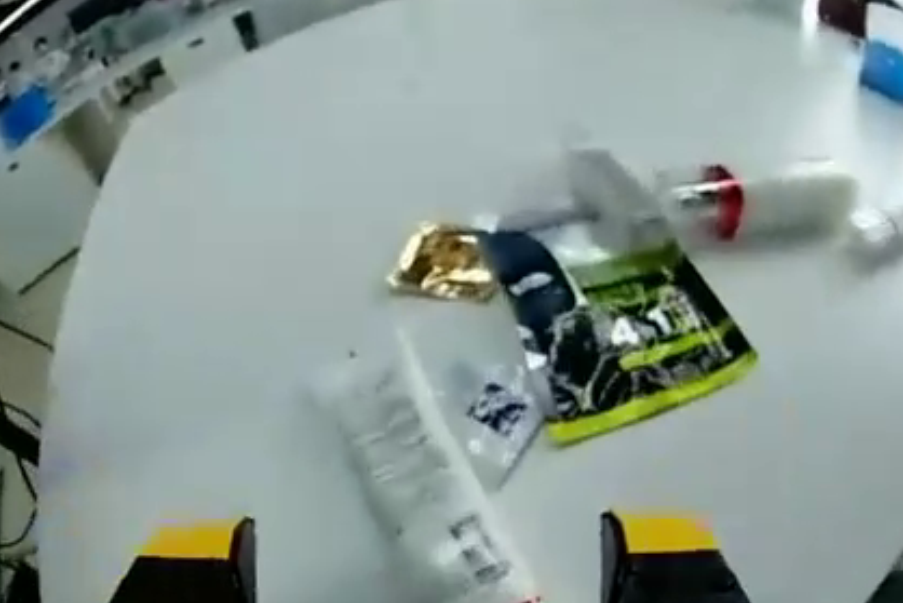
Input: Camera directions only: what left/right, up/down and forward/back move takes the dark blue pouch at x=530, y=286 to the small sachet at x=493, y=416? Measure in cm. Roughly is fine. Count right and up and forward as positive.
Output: [-3, -6, -4]
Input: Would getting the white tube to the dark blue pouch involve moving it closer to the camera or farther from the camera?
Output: farther
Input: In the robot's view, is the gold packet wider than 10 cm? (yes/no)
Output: No.
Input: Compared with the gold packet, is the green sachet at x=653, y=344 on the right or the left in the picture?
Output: right
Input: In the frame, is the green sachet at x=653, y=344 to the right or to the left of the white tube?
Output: right
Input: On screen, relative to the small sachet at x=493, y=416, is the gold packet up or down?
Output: up
